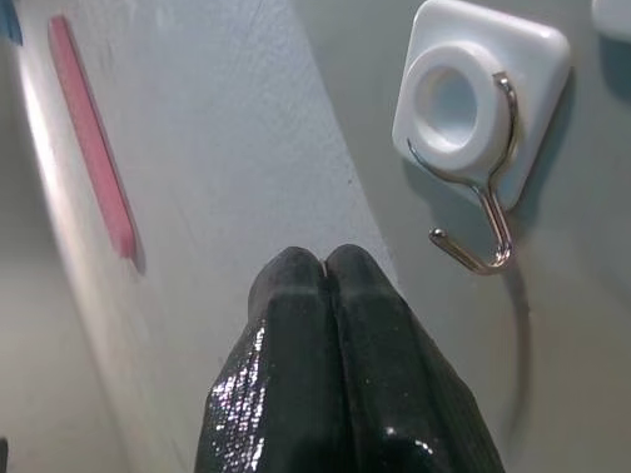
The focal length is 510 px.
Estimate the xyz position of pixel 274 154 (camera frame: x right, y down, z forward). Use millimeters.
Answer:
(-17, -34, 215)

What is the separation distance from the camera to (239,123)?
0.775 ft

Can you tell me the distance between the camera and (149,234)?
0.448 meters

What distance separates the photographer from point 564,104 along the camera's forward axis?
0.104m

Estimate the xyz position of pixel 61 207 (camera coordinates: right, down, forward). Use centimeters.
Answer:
(-43.5, -5.0, 85.1)

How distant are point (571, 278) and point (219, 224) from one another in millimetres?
212

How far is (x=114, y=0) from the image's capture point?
36.2 cm

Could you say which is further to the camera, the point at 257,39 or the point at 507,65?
the point at 257,39

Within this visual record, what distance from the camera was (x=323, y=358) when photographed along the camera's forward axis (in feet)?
0.211

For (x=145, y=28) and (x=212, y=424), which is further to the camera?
(x=145, y=28)

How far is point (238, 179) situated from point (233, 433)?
20.5cm

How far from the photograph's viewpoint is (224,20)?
22.5 centimetres

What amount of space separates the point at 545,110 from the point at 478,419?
0.223 feet

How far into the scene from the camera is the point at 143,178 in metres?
0.420

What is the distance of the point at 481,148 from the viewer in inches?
4.41

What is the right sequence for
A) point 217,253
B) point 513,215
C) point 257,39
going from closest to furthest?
point 513,215, point 257,39, point 217,253

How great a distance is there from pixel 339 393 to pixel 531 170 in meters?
0.075

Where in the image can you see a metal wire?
(493, 212)
